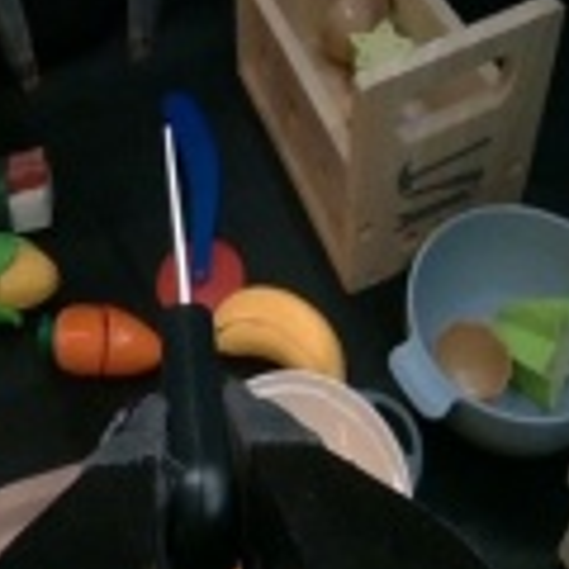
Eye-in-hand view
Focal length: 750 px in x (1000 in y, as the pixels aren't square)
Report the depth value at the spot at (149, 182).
It's about 58.4 cm away.
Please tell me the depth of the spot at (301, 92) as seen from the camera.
Approximately 52.9 cm.
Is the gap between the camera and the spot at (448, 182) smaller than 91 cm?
yes
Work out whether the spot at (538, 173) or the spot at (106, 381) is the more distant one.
The spot at (538, 173) is further away.
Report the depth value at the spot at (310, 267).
The spot at (310, 267) sits about 53.3 cm away.
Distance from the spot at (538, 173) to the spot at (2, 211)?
Estimated: 39.2 cm.
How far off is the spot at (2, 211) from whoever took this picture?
It's roughly 53.4 cm from the lens.
